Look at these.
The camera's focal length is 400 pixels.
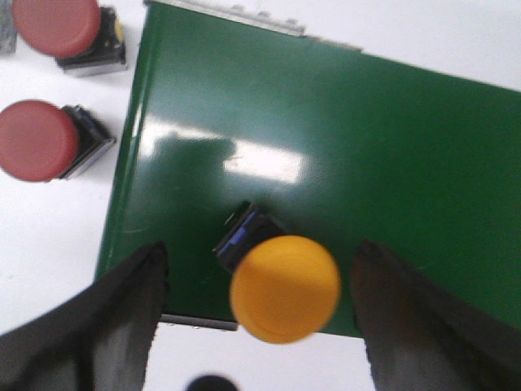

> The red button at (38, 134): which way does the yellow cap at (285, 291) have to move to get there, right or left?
Left
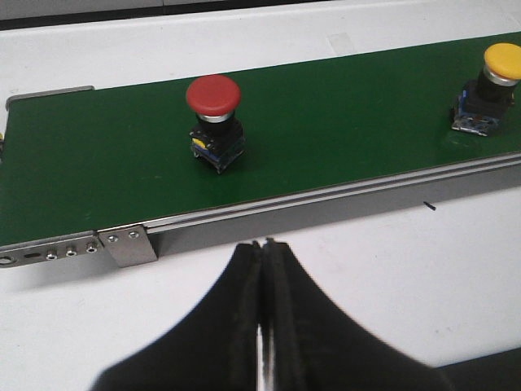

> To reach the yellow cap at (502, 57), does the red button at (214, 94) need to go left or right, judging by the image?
Right
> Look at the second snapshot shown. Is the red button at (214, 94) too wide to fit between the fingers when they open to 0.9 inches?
Yes
